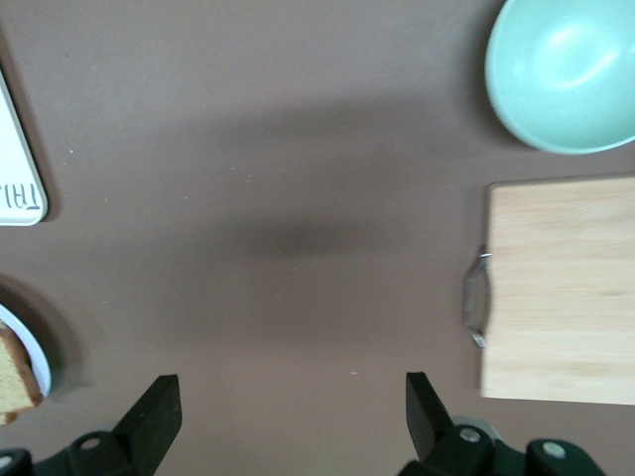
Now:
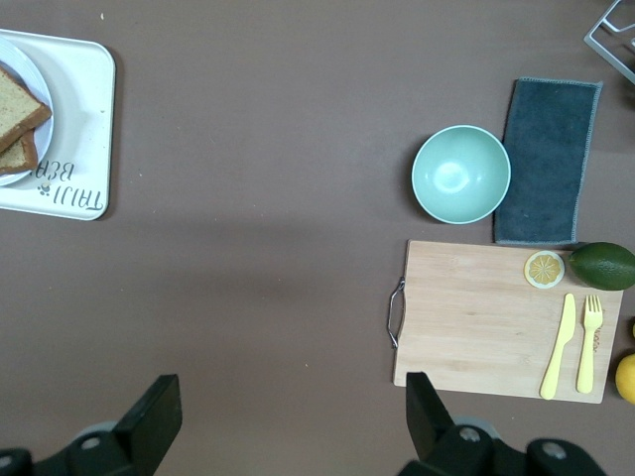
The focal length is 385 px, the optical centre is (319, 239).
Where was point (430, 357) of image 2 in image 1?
[538, 360]
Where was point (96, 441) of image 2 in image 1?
on the gripper
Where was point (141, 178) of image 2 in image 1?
[74, 156]
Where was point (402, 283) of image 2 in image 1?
[484, 256]
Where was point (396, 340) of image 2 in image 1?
[480, 338]
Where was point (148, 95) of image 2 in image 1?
[33, 23]
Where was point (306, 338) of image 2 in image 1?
[346, 342]
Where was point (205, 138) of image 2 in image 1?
[135, 76]
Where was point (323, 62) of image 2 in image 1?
out of view
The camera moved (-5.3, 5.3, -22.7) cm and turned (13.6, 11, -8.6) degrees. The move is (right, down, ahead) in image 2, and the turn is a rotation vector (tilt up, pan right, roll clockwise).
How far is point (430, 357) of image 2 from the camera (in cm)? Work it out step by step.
In image 1: (538, 360)
Lens distortion: small
Corrected for the turn = (538, 360) rotated by (-13.6, -11, 8.6) degrees = (440, 483)
Disparity in y = 483 - 357 = 126 px
Pixels from centre = 483 - 239 = 244 px
Depth = (focal length * move down - pixels from centre * move ahead) / disparity = (385 * 5.3 - 244 * (-22.7)) / 126 = (2040.5 - (-5538.8)) / 126 = 7579.3 / 126 = 60.2 cm
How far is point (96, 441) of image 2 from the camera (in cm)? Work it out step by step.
In image 1: it moves with the camera, so can't triangulate
Estimated depth ≈ 10.4 cm
